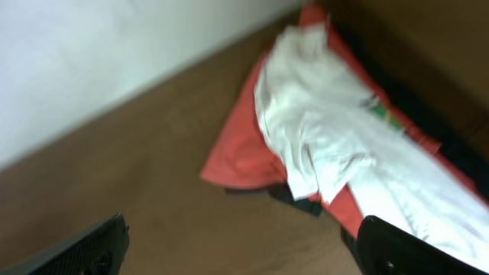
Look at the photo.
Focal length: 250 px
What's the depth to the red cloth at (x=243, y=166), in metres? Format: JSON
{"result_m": 0.424}
